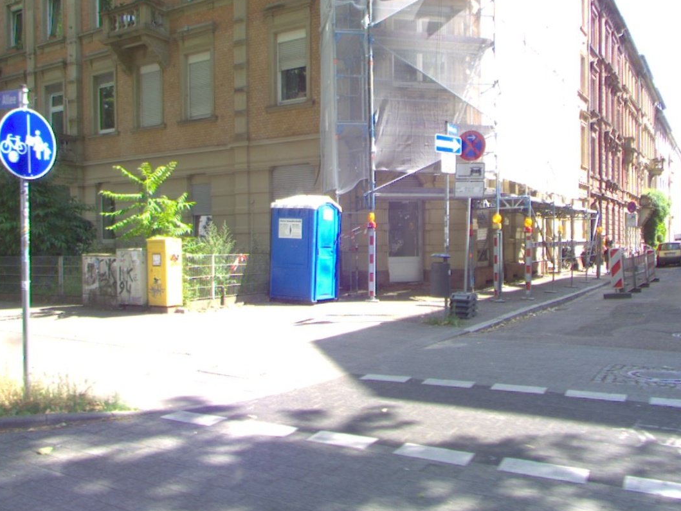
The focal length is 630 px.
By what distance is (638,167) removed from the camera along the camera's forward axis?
5351cm

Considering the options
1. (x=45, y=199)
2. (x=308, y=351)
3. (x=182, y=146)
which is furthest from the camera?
(x=182, y=146)

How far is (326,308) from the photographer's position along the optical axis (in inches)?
508

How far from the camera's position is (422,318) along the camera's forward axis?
38.9 ft

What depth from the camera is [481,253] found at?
2016cm

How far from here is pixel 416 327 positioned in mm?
10652

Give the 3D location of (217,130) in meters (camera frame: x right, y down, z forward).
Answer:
(-3.78, -3.69, 19.40)

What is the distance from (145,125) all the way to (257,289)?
9.84m

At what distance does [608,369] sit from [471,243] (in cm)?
957

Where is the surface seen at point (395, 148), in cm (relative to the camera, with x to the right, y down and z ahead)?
(152, -279, 1720)

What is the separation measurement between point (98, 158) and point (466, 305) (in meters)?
15.7

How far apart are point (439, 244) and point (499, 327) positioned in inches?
242

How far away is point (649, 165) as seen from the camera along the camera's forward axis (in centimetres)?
5940

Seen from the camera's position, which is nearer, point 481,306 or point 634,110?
point 481,306

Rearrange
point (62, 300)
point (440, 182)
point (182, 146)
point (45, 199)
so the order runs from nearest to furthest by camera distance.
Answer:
point (62, 300), point (45, 199), point (440, 182), point (182, 146)

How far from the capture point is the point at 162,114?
68.1 ft

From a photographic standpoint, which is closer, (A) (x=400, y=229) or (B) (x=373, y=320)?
(B) (x=373, y=320)

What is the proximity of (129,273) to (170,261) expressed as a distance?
94cm

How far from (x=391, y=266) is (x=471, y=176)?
5729 millimetres

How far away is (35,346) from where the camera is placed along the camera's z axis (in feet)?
29.0

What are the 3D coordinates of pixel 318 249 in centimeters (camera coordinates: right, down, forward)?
(-46, -13, 1347)

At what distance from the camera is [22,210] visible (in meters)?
15.2

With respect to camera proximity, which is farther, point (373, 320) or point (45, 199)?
point (45, 199)
